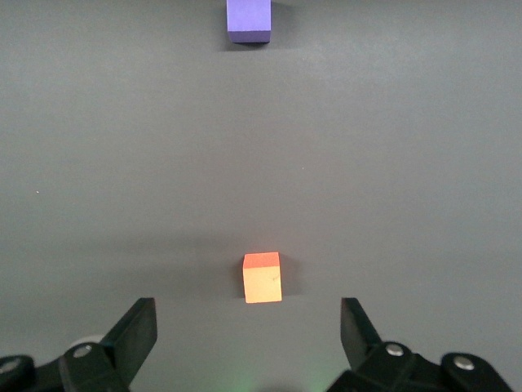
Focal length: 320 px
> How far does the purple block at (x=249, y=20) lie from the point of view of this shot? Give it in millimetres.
approximately 437 millimetres
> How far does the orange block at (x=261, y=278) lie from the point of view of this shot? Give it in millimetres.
approximately 520 millimetres
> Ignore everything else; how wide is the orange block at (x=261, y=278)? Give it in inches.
approximately 2.4 inches
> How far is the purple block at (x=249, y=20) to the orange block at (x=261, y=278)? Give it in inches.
approximately 15.4 inches
